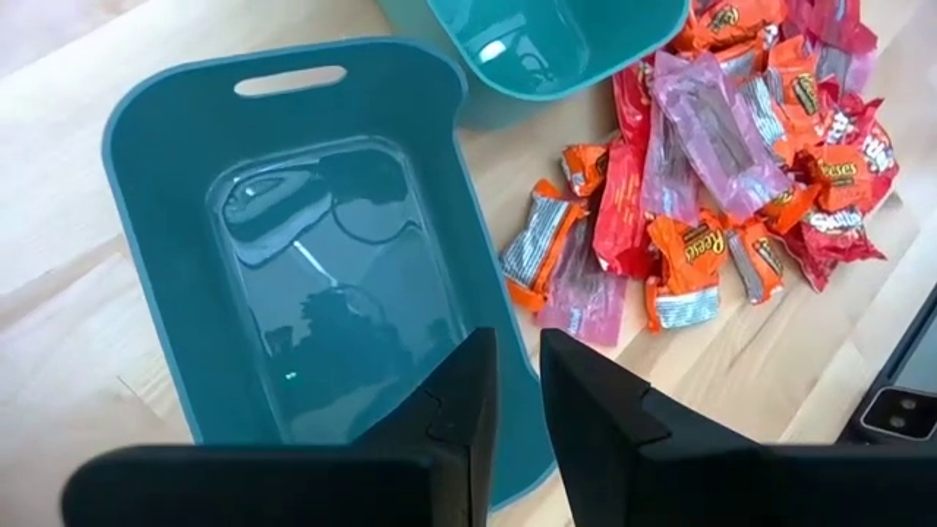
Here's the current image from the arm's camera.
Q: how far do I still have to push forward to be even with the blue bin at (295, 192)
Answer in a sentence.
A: Along the gripper's pointing direction, the blue bin at (295, 192) lies ahead of the fingertips by 158 mm.
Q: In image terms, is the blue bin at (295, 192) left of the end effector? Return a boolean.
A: True
